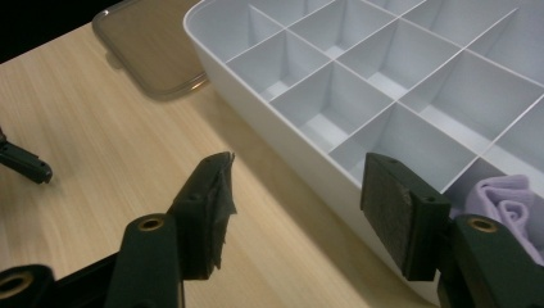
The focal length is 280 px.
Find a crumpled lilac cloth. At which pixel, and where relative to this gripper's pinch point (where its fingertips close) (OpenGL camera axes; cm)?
(507, 198), offset (11.9, -1.8, -3.8)

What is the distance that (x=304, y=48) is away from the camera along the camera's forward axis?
9.61 inches

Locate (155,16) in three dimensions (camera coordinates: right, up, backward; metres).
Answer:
(-0.161, 0.192, -0.387)

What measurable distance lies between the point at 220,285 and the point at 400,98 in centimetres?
18.5

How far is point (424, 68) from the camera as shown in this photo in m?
0.251

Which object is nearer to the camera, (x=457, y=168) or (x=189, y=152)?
(x=457, y=168)

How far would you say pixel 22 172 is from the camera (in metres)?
0.230

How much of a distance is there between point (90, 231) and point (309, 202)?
0.182 m

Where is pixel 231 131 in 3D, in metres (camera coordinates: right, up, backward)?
(-0.038, 0.021, -0.267)

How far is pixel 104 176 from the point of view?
0.840ft

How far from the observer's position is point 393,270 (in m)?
0.184

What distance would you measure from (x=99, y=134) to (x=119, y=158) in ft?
0.147

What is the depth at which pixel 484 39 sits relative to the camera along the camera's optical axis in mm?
232

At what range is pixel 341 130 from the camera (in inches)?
9.93

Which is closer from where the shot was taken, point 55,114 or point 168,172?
point 168,172

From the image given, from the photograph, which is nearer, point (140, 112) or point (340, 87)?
point (340, 87)

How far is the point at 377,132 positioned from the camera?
0.212 m

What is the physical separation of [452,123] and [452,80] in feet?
0.122
